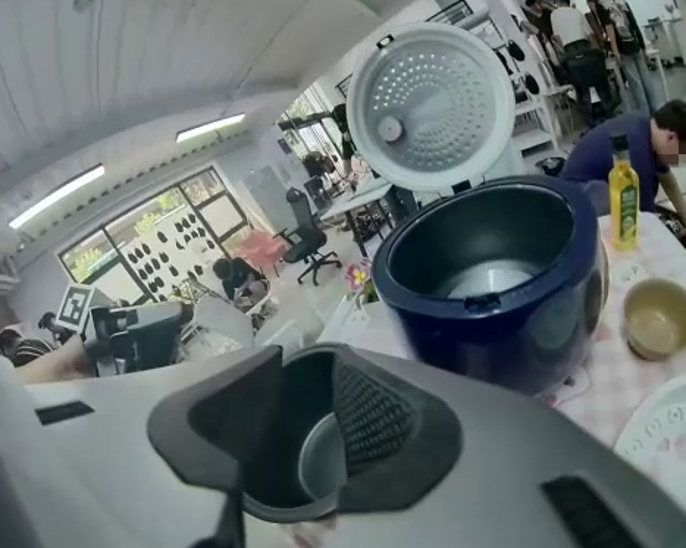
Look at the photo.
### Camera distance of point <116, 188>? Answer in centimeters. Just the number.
244.2

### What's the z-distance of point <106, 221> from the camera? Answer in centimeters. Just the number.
249.1

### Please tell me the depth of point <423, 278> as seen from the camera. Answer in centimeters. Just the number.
36.1

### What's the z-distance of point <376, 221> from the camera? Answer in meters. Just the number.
2.824

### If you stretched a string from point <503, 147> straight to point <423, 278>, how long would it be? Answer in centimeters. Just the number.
24.1

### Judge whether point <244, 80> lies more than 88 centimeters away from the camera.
Yes.

